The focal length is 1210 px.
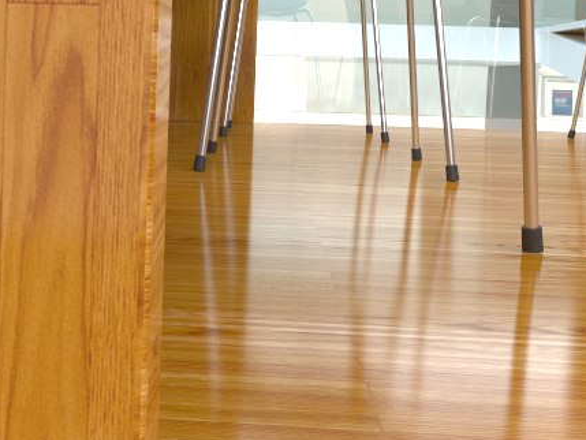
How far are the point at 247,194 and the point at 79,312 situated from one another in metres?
1.13

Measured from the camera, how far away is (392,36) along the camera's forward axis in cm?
358

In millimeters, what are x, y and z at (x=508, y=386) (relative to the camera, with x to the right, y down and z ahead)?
(101, 78, 600)

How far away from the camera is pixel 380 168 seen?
76.3 inches

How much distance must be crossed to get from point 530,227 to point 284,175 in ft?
2.34

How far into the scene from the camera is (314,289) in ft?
2.73

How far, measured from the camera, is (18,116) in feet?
1.00

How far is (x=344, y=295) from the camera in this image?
0.81 m

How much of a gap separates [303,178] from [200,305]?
37.7 inches

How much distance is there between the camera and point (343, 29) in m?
3.56

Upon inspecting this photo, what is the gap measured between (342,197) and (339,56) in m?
2.16

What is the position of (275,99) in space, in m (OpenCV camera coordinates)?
(-0.05, -0.36, 3.56)

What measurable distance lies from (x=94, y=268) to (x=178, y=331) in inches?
14.5

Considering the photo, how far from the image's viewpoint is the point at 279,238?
3.53 feet

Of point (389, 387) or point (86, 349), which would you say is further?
point (389, 387)

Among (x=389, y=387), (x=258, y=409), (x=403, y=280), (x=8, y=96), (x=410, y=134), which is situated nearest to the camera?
(x=8, y=96)

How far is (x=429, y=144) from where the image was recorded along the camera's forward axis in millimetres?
2717

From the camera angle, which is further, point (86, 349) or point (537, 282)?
point (537, 282)

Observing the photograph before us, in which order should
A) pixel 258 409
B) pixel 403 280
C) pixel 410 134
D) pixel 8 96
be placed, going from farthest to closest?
pixel 410 134
pixel 403 280
pixel 258 409
pixel 8 96

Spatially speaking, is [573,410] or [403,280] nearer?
[573,410]

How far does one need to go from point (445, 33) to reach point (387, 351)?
119 inches

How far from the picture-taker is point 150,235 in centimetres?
31

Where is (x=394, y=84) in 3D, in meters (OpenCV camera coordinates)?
(0.29, -0.40, 3.59)
